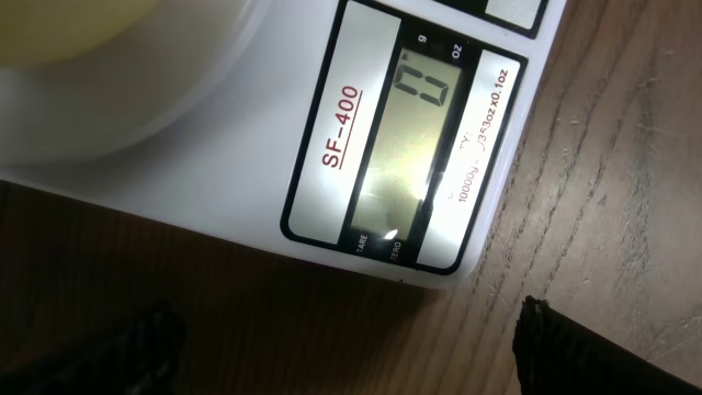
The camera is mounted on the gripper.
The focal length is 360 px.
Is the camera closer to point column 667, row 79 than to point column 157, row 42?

No.

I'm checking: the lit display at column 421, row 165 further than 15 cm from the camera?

No.

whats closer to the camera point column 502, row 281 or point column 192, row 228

Point column 192, row 228.

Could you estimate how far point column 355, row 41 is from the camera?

9.5 cm.

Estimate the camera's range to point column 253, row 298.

12.6 cm.

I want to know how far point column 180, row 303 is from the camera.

12.6 cm.

